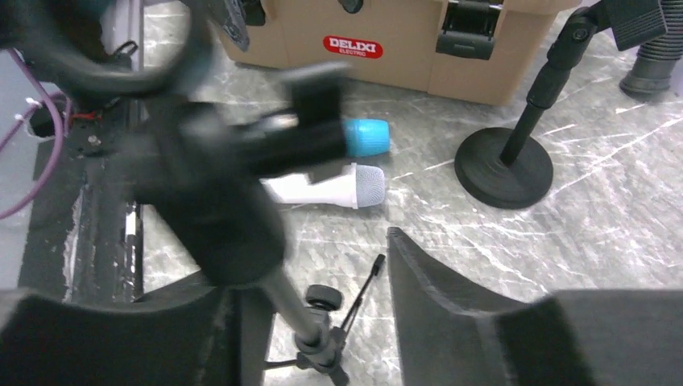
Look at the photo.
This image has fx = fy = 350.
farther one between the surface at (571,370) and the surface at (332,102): The surface at (332,102).
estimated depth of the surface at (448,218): 38.5 centimeters.
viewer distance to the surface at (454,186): 40.7 centimeters.
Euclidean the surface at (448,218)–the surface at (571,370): 36.6 centimeters.
